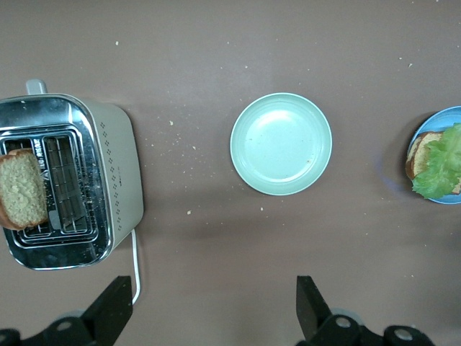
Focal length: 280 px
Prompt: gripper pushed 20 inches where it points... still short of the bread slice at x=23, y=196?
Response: No

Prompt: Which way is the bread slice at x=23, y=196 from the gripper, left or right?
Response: Left

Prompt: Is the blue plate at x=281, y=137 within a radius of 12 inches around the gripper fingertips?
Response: No

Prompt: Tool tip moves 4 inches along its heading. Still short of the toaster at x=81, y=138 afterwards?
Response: Yes

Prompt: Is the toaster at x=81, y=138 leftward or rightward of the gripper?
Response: Left

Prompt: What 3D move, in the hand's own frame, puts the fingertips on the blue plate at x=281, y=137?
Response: 4.2 inches right, 4.1 inches up and 15.8 inches forward

